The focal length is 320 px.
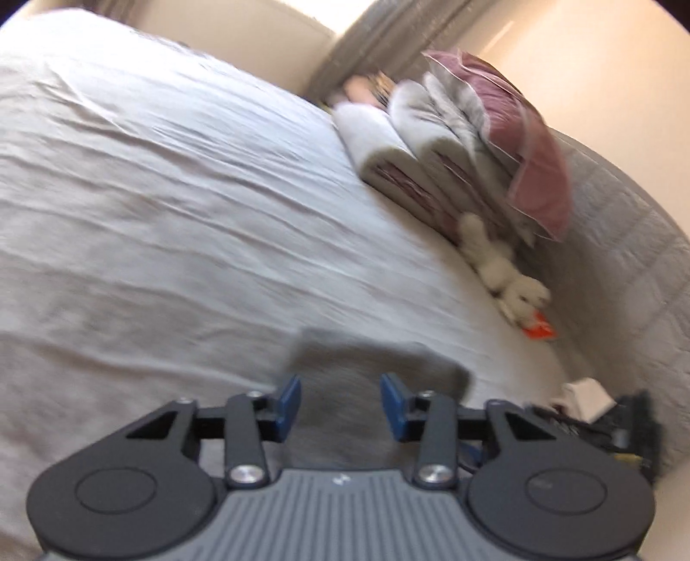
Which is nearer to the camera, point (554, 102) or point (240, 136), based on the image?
point (240, 136)

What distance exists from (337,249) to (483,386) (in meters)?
0.28

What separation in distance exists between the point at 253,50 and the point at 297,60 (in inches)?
13.08

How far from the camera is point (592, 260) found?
0.81 metres

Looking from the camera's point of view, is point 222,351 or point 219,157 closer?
point 222,351

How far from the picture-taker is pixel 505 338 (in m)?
0.61

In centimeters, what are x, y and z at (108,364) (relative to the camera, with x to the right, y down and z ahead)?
(-13.7, 3.6, 15.1)

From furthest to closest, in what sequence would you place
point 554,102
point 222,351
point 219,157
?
1. point 554,102
2. point 219,157
3. point 222,351

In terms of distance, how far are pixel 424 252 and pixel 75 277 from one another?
58.9cm

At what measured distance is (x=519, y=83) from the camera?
129.1 centimetres

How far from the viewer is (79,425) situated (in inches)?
4.61

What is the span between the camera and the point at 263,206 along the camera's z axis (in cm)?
38.0

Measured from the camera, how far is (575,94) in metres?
0.98

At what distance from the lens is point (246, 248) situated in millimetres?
309

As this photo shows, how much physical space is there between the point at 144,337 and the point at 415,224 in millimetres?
691

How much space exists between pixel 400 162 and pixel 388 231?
269 millimetres

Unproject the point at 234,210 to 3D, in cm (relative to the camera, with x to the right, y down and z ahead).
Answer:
(-12.0, -10.5, 34.0)

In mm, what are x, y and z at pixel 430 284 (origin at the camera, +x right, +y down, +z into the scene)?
(154, -33, 541)

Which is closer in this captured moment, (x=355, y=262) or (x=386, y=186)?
(x=355, y=262)

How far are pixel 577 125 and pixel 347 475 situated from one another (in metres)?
1.63

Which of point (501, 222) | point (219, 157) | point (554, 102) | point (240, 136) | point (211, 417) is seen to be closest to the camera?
point (211, 417)

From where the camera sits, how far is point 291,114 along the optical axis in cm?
87.5

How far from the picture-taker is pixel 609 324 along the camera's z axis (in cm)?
70.8
